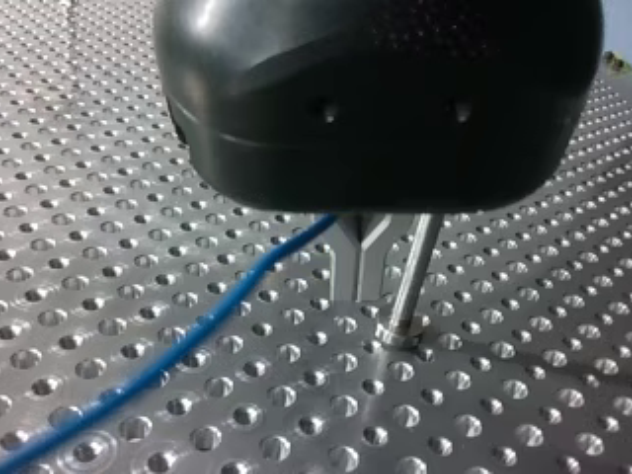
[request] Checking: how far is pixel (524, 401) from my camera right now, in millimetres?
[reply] 204 mm
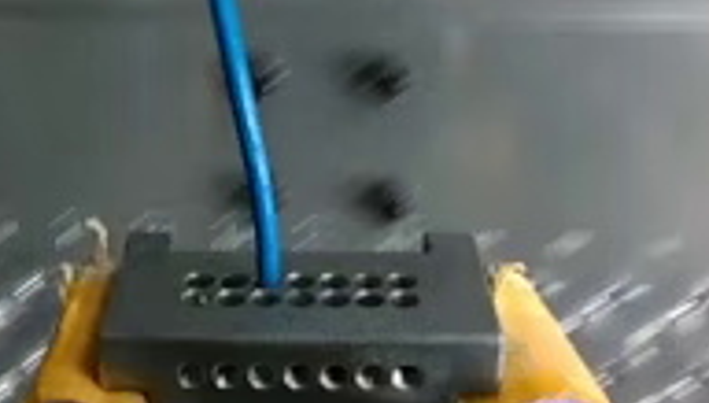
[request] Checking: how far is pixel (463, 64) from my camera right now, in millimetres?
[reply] 254 mm
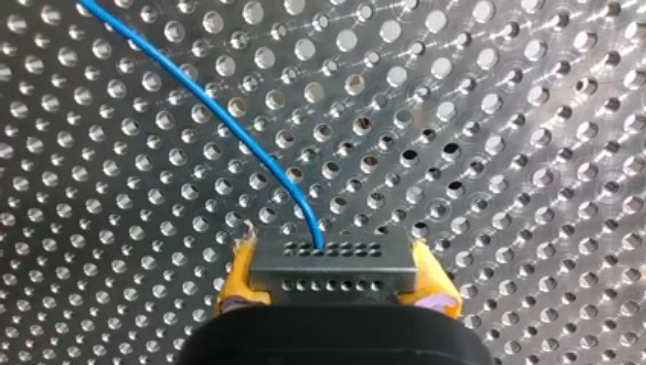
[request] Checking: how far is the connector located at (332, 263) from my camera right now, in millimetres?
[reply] 115 mm
